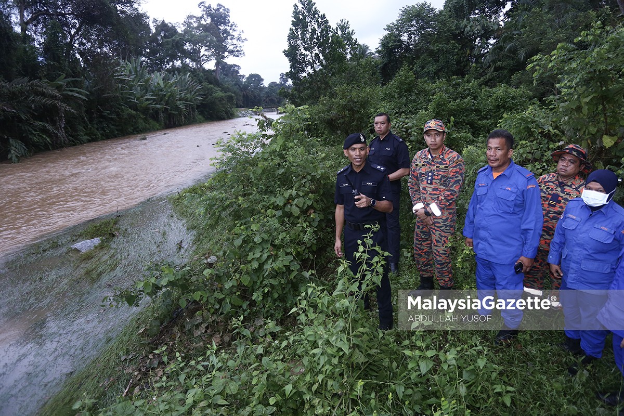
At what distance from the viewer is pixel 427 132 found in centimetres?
310

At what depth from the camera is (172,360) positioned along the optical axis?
3025mm

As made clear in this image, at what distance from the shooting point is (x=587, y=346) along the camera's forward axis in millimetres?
2266

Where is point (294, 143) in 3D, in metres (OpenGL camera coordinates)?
(-0.23, 0.83, -4.39)

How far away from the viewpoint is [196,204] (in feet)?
16.0

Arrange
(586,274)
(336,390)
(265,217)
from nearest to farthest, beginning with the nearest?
(336,390)
(586,274)
(265,217)

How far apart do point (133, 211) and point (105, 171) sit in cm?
479

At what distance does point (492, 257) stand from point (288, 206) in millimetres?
2015

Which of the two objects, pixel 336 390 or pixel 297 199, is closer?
pixel 336 390

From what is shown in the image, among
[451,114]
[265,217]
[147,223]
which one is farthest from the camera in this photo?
[451,114]

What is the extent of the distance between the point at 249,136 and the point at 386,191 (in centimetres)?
228

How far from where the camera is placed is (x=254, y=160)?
14.0 ft

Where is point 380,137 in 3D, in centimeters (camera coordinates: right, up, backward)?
(77, 79, -381)

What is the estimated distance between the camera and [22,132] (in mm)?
12719

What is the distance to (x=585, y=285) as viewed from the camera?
2.23 metres

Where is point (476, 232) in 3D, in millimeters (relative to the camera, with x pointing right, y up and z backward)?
(1281, -193, -2662)

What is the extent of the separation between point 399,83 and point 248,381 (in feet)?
28.2

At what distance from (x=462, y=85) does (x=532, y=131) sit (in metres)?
5.23

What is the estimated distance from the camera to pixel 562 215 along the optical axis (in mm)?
2465

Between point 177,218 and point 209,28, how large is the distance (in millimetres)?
56751

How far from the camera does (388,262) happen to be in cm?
368

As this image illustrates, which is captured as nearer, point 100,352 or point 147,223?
point 100,352

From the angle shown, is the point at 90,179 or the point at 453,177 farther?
the point at 90,179
